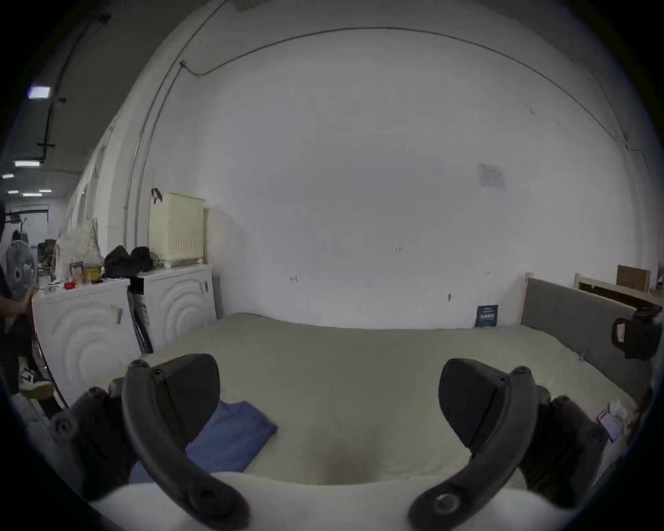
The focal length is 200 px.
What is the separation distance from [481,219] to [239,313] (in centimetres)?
172.9

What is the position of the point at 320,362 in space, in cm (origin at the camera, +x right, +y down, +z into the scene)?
(-5.0, 39.0, 73.7)

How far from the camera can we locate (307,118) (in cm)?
110.3

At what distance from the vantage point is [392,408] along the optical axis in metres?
0.460

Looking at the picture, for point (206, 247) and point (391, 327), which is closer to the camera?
point (391, 327)

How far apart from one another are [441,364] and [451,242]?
0.707m

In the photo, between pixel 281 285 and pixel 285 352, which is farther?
pixel 281 285

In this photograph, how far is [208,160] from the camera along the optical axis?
50.78 inches

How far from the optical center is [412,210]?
1.052 metres

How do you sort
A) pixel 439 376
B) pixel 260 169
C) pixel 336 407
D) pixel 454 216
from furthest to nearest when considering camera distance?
pixel 260 169 → pixel 454 216 → pixel 439 376 → pixel 336 407

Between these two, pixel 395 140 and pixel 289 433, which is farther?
pixel 395 140

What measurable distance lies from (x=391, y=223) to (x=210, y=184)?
140.3 cm

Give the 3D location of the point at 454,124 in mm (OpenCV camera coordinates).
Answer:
(819, -953, 916)

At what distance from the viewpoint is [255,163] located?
3.960ft

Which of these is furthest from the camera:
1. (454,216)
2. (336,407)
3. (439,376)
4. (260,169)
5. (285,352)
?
(260,169)

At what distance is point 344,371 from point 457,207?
1079mm

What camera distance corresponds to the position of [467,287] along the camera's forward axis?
3.370ft

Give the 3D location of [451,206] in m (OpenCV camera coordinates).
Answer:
(0.712, -0.358, 1.001)

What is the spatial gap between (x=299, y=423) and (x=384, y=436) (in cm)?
22.3

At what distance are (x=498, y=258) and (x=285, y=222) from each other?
55.21 inches

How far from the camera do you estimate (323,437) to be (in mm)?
363

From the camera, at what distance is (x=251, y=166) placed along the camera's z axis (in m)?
1.214

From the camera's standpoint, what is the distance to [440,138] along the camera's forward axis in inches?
37.67
